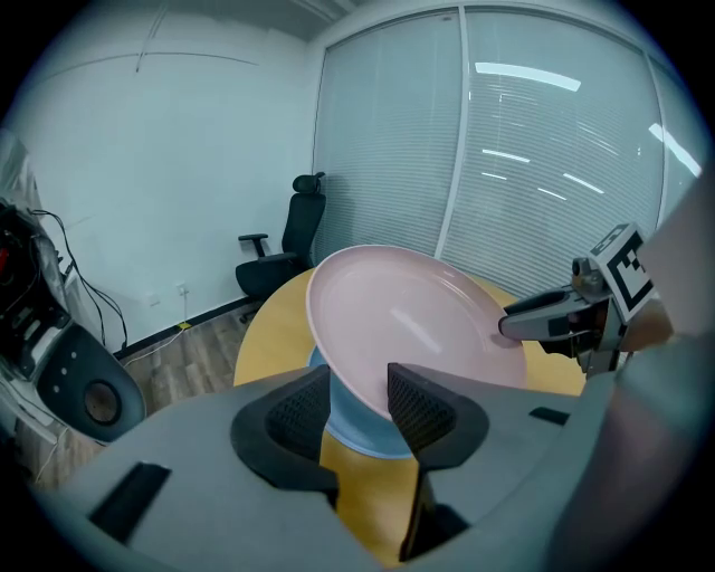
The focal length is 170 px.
Where in the image do you see the pink plate, and how far from the camera (in centimeters)?
(413,325), 16.6 cm
